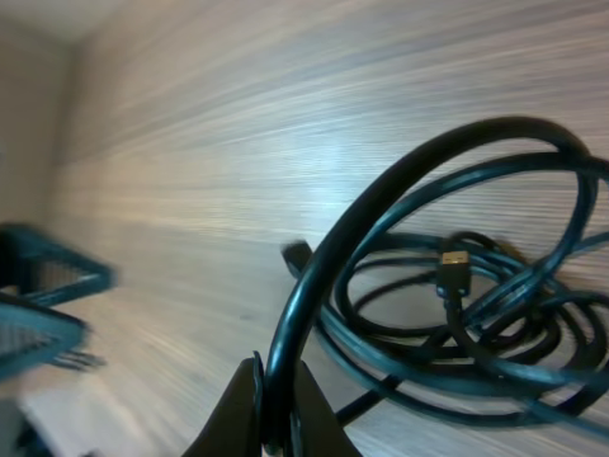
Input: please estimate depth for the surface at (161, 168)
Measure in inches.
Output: 21.4 inches
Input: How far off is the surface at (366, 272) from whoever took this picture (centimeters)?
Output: 31.5 centimeters
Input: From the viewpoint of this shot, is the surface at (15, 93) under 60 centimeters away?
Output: no
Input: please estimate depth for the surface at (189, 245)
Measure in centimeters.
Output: 47.5 centimeters
